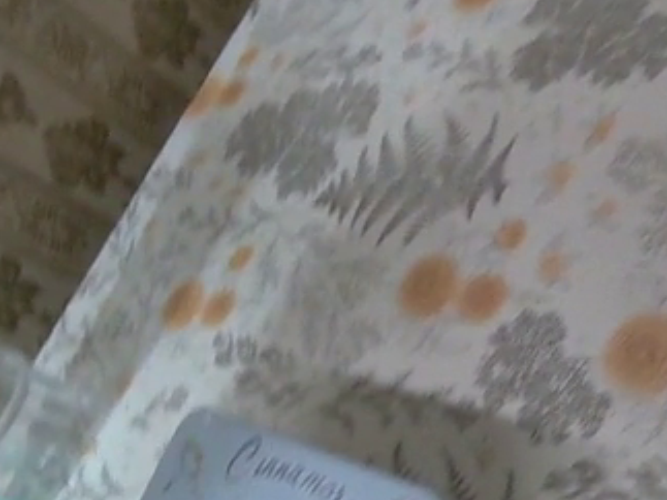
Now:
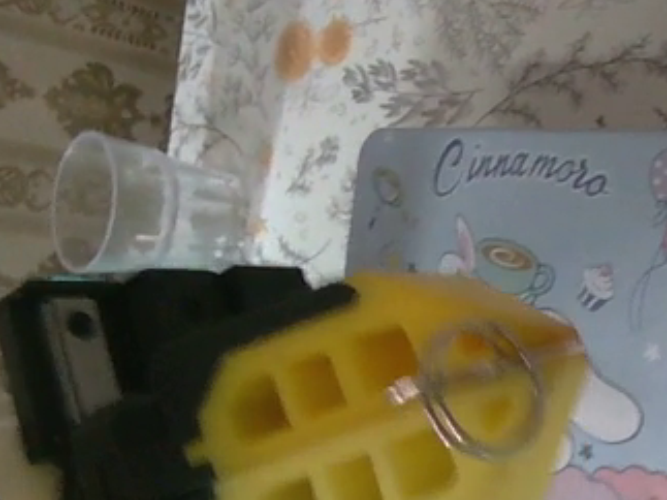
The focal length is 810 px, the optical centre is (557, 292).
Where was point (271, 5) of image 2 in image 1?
[179, 259]
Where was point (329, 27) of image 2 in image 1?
[218, 294]
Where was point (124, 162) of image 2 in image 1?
out of view
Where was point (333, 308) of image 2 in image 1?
moved
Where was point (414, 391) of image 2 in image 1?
out of view
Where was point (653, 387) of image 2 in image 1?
out of view
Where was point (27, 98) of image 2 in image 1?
out of view
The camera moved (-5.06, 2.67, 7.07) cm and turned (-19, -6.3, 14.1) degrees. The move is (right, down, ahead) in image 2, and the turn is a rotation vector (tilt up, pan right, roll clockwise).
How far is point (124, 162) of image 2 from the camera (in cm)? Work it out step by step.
In image 1: out of view, so can't triangulate
Estimated depth ~ 45.9 cm
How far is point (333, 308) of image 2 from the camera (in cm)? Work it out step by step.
In image 1: it moved, so can't triangulate
Estimated depth ~ 13.7 cm
